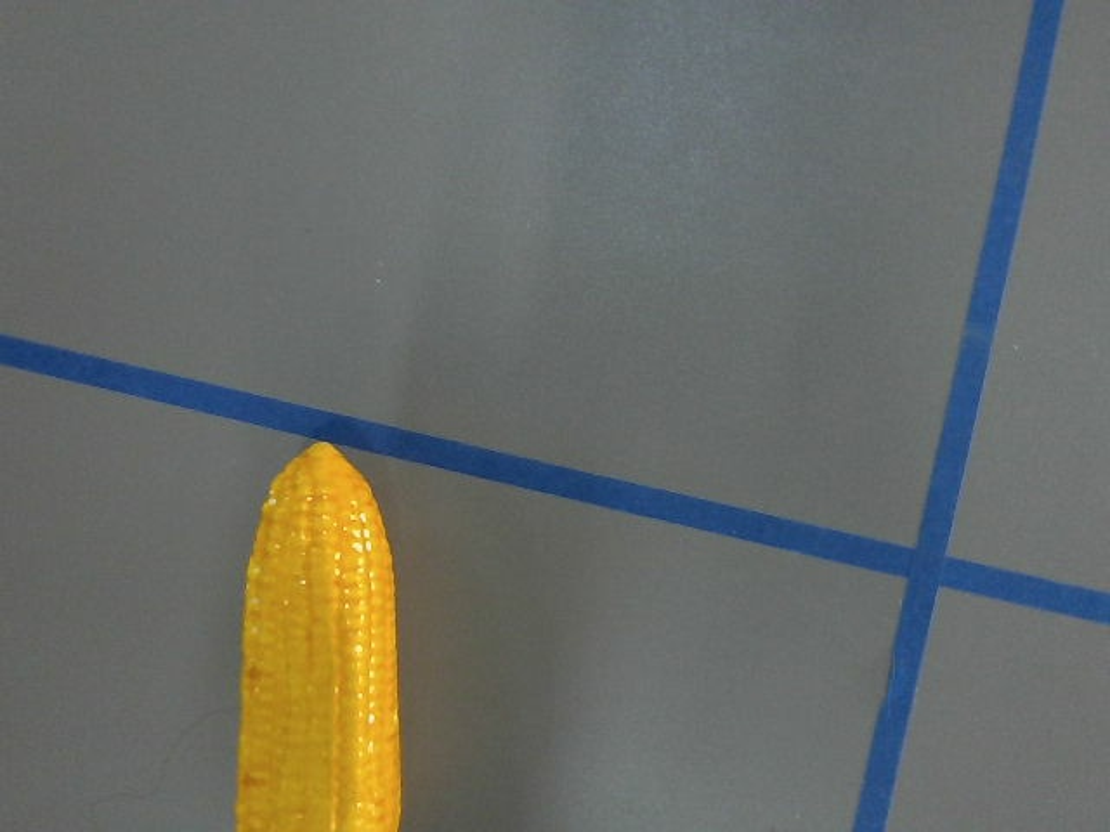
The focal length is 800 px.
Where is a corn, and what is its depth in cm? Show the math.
Location: (321, 659)
Edges: (241, 637), (396, 637)
Size in the image = 396 − 241 = 155 px
Actual size ≈ 4.5 cm
Depth = focal length × actual size / size in the image = 800 × 4.5 / 155 = 23.2 cm
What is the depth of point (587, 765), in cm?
26.5
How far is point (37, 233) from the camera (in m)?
0.273
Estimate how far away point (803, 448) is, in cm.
26.5
